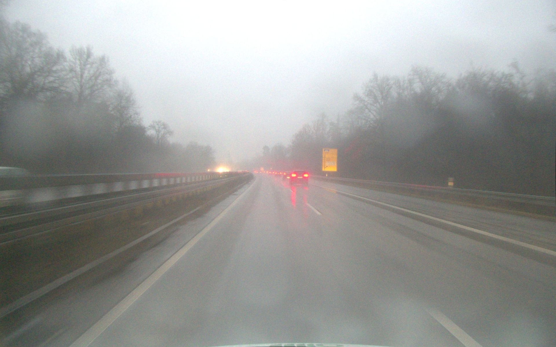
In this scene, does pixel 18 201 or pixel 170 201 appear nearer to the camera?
pixel 18 201

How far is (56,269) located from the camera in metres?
6.43

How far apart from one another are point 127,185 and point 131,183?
4.1 inches

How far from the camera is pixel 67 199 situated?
8.68m

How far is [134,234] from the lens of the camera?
1000 centimetres

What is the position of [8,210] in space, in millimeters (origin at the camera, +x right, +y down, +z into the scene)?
(-4411, 605, 7527)

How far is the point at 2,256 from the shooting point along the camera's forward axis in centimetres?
740

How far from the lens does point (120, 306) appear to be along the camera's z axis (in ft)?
17.3

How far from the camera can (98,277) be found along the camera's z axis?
680cm

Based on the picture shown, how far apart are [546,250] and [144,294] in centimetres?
803

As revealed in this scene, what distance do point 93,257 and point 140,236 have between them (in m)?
2.27

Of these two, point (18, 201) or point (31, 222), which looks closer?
point (31, 222)

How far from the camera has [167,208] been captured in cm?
1625

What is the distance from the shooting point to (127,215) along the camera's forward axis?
41.3 feet

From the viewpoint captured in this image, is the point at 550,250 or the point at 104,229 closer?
the point at 550,250

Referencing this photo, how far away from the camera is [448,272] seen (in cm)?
716

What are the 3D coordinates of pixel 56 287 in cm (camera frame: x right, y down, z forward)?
(-277, 136, 572)

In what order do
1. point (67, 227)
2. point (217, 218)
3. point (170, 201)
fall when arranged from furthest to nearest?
point (170, 201) > point (217, 218) > point (67, 227)

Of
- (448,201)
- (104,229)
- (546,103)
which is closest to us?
(104,229)

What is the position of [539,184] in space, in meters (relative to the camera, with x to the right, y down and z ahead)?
(13.61, 0.68, 24.77)

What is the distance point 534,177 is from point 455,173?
13.5 ft

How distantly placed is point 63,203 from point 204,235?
11.6ft

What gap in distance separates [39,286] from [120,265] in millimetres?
2206
